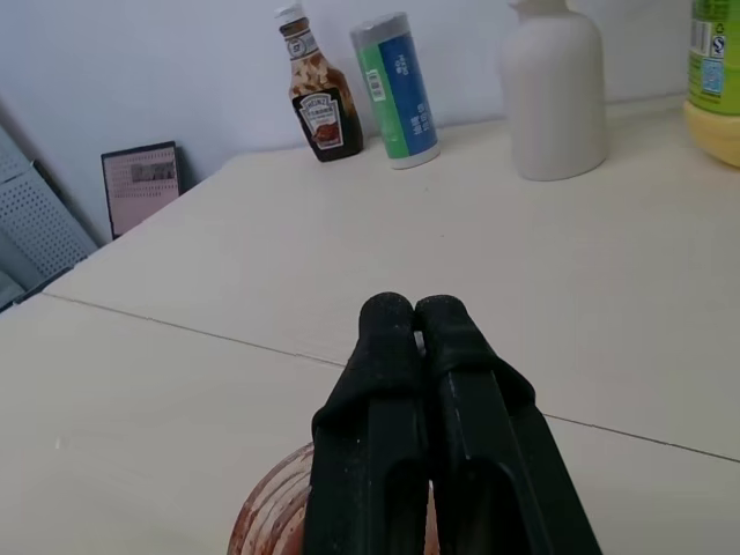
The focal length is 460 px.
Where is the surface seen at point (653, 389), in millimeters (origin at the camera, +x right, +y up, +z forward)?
(135, -52, 210)

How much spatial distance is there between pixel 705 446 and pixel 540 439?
0.172 metres

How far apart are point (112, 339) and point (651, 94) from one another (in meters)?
0.588

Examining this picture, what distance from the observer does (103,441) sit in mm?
308

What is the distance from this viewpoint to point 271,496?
14.1 cm

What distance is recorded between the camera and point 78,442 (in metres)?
0.316

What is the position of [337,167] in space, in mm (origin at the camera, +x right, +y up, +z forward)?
(-37, 150, 617)

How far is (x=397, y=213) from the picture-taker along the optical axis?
1.463ft

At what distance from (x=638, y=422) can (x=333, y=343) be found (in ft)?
0.601

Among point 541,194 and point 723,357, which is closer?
point 723,357

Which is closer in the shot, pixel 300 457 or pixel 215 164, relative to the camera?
pixel 300 457

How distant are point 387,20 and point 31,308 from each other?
0.555 metres

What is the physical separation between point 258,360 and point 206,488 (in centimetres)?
9.8

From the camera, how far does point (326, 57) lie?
2.105ft

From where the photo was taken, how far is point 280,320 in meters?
0.358

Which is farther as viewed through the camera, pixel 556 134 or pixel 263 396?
pixel 556 134

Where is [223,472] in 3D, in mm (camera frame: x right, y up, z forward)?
(-78, -108, 250)

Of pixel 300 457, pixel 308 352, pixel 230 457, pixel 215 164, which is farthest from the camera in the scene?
pixel 215 164

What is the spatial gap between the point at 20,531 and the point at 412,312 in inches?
12.18

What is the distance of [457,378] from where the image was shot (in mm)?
67

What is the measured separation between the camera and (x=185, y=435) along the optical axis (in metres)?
0.285

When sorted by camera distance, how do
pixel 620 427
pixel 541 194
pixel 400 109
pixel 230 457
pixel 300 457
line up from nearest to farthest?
pixel 300 457 < pixel 620 427 < pixel 230 457 < pixel 541 194 < pixel 400 109

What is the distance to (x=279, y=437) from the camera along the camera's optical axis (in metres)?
0.259
